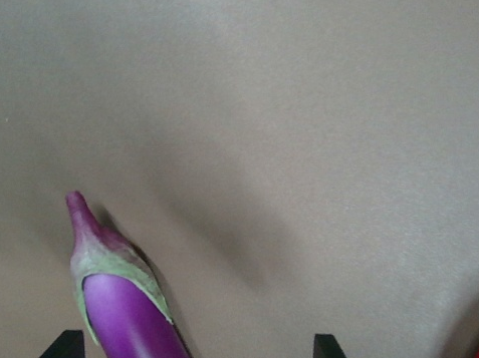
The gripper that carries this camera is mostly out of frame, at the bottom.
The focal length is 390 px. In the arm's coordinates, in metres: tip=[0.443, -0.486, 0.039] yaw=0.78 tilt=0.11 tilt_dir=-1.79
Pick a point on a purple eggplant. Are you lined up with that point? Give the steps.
Purple eggplant: pixel (142, 355)
Spot straight below the gripper: (213, 311)
Gap right in the picture ≈ -0.028 m
Gap up in the picture ≈ -0.005 m
Picture right, in the arm's axes = (cos(yaw), sin(yaw)) = (cos(0.78), sin(0.78)) = (0.711, 0.703)
Picture up, in the arm's axes = (-sin(yaw), cos(yaw)) = (-0.703, 0.711)
Move = gap right × picture right + gap up × picture up = -0.028 × (0.711, 0.703) + (-0.005) × (-0.703, 0.711) = (-0.016, -0.023) m
Target = tip + move = (0.443, -0.486) + (-0.016, -0.023) = (0.427, -0.509) m
Distance to move = √((-0.016)² + (-0.023)²) = 0.028 m
Lined up (within 0.02 m)? 0.028 ≥ 0.02, so no
